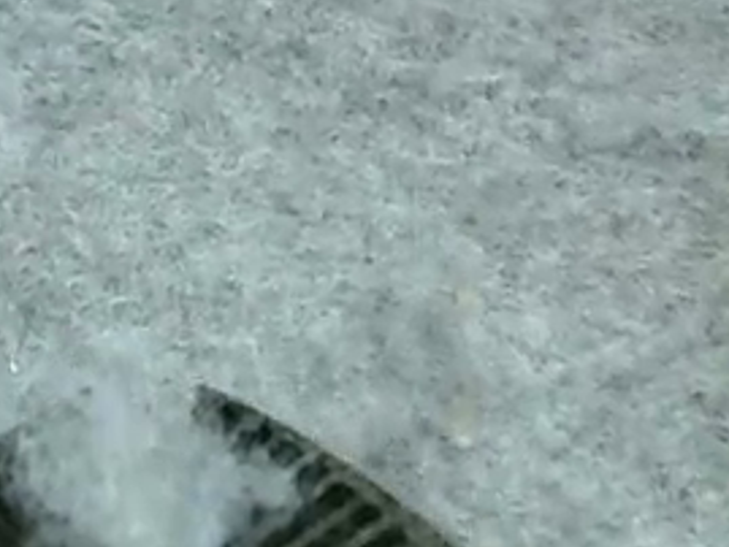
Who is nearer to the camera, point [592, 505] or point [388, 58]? point [592, 505]
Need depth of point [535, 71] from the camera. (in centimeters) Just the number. 23.2
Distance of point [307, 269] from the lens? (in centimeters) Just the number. 21.0
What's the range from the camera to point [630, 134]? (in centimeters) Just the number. 22.8
